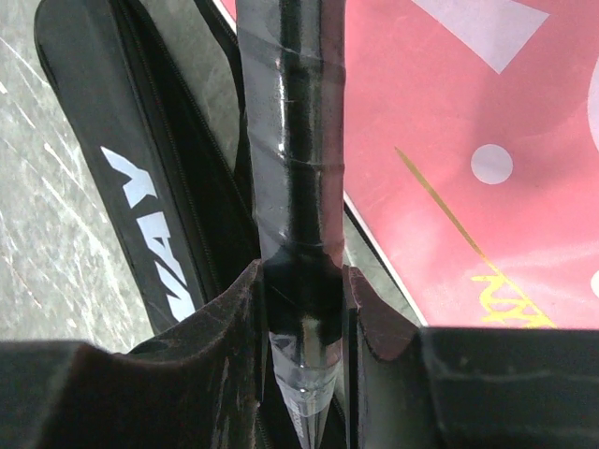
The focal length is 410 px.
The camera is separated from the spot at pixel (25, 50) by 34.3 cm.
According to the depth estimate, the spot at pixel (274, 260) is 12.7 cm from the camera.
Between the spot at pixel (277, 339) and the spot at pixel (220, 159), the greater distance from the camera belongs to the spot at pixel (220, 159).
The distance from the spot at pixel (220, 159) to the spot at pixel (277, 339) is 14.8 cm.
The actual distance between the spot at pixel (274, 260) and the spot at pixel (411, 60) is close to 9.3 cm.
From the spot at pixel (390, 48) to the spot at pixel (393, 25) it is 0.8 cm.
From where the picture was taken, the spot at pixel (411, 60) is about 15.2 cm away.
